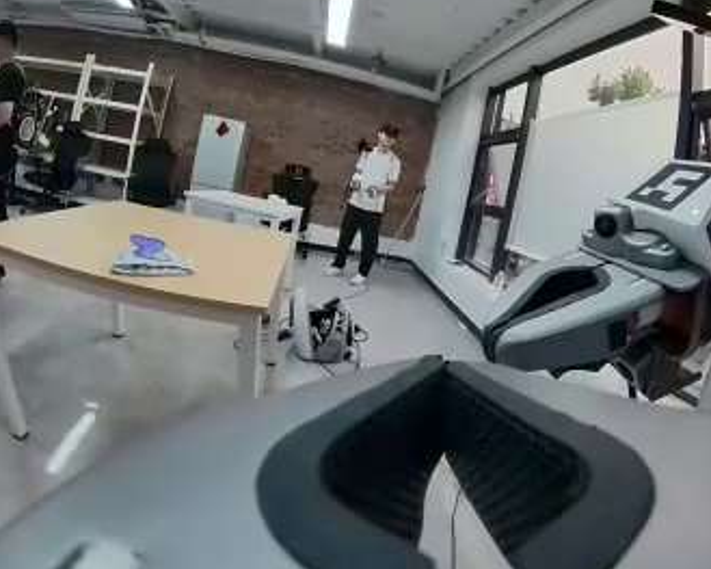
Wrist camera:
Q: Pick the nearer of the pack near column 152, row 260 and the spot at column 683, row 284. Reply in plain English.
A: In this photo, of the pack near column 152, row 260 and the spot at column 683, row 284, the one closer to the camera is the spot at column 683, row 284.
